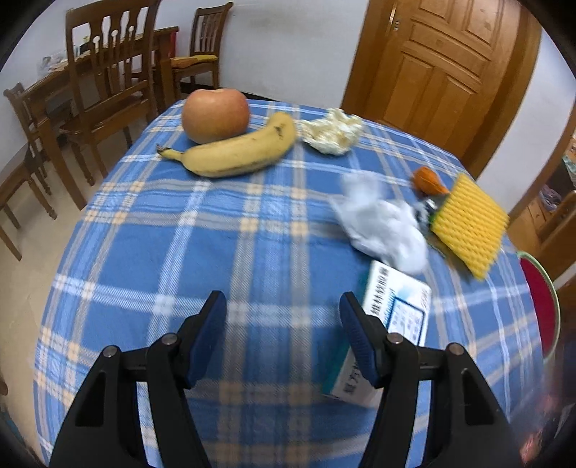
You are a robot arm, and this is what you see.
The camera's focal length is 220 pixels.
From the lens, the point at (x=373, y=78) is about 1.094 metres away.
The estimated depth of the tabletop @ (x=151, y=252) from the camera is 0.134 metres.
The depth at the point at (x=345, y=367) is 0.099 metres.
Looking at the point at (x=397, y=95) and the point at (x=235, y=289), what sits nearer the lens is the point at (x=235, y=289).
The point at (x=291, y=274) lies at roughly 0.142 metres from the camera.
